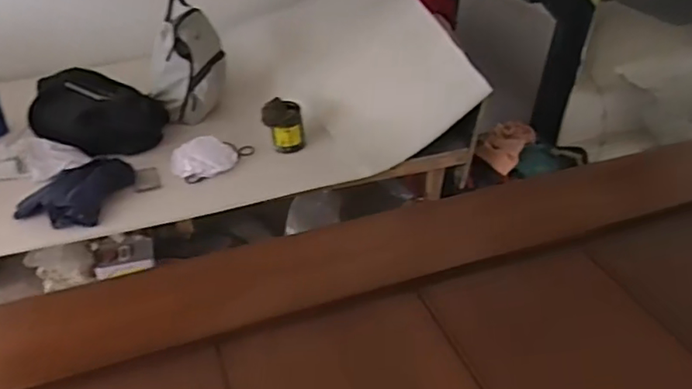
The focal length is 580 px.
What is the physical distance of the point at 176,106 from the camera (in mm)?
1926

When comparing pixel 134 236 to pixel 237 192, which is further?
pixel 134 236

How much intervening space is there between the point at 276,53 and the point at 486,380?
5.093ft

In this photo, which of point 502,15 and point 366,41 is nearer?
point 366,41

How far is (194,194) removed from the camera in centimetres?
172.4

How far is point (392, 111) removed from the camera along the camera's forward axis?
180.9 cm

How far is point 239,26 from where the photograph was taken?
2015mm

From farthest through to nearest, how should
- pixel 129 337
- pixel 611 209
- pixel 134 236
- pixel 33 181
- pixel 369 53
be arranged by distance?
pixel 134 236, pixel 369 53, pixel 33 181, pixel 611 209, pixel 129 337

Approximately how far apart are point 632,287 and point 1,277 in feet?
6.356

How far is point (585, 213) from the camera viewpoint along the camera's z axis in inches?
44.46

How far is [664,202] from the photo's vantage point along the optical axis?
1.140 metres

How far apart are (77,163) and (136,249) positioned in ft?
1.063

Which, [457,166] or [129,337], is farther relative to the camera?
[457,166]

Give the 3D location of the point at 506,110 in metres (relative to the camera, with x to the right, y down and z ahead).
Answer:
(0.640, -0.336, 2.312)

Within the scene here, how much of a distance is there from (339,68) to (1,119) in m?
1.129

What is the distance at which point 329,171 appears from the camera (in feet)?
6.053

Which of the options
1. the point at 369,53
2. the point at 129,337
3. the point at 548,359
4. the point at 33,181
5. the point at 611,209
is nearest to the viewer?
the point at 548,359

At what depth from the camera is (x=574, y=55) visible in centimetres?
208.4

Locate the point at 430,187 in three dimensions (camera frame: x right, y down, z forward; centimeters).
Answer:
(29.6, -2.3, 201.2)

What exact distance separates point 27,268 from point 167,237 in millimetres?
490

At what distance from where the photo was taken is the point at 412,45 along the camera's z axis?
177.0cm

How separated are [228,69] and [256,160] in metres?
0.404

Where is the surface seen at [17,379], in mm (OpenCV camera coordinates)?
(-376, 212, 658)
